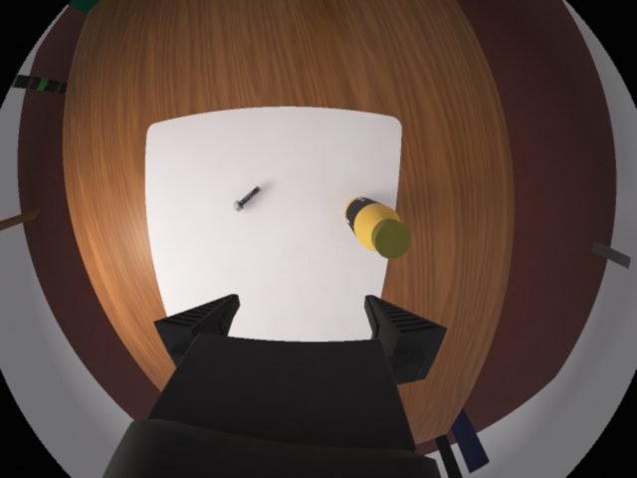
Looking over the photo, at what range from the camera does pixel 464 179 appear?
0.27m

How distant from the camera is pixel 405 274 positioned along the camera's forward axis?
312mm

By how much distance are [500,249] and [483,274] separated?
0.06 m

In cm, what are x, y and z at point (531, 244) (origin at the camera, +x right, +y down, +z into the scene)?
(147.3, 3.8, 94.8)

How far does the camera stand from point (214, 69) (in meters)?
0.22

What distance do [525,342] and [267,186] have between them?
8.462 ft

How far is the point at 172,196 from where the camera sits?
0.28 m

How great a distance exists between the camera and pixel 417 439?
531 mm

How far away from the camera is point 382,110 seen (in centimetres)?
24.6

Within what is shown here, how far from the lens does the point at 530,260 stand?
0.98m

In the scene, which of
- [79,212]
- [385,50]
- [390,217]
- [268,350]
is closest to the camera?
[268,350]

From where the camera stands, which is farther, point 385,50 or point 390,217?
point 385,50

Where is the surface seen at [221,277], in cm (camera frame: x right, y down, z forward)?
(-15.4, 6.1, 31.2)

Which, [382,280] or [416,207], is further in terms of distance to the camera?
[382,280]

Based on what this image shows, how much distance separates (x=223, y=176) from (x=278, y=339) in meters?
0.28

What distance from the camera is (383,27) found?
203 mm
